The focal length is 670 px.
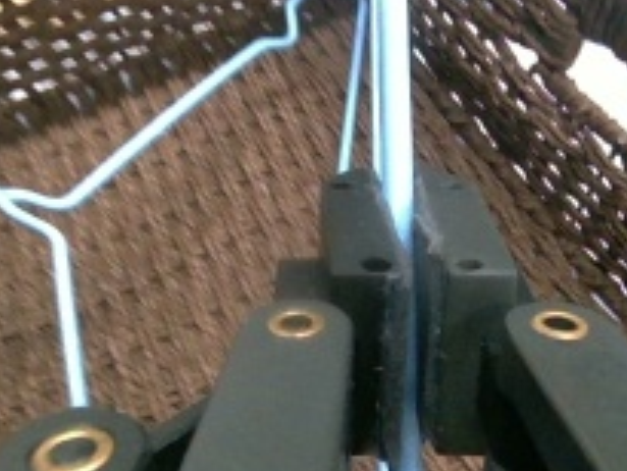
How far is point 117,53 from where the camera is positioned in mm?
322

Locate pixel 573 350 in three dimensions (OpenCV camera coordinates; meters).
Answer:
(0.029, 0.013, 0.072)

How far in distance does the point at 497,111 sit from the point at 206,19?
14.9 centimetres

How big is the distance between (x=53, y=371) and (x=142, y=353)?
0.103ft

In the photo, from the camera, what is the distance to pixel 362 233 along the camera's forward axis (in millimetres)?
97

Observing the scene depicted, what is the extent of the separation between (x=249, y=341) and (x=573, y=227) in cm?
23.1

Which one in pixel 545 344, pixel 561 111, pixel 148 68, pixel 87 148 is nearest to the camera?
pixel 545 344

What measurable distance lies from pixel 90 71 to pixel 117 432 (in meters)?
0.28

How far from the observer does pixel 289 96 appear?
1.069ft

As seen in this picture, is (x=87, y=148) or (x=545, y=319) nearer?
(x=545, y=319)

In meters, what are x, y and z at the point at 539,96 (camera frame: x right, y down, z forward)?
(0.090, -0.055, 0.264)

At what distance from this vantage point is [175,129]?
1.015 feet

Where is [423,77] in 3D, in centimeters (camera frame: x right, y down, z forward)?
(5.5, -7.7, 33.0)

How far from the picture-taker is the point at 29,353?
244 mm

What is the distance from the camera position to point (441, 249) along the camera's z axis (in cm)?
9.0

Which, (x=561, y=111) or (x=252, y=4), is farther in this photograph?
(x=252, y=4)

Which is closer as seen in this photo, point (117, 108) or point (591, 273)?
point (591, 273)

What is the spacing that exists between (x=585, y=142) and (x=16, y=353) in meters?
0.23

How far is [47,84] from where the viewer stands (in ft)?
1.02

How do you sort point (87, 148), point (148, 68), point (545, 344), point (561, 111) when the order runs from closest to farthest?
point (545, 344), point (561, 111), point (87, 148), point (148, 68)

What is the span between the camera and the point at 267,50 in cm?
34.1

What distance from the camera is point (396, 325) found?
87 millimetres

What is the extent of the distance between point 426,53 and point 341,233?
24.9cm
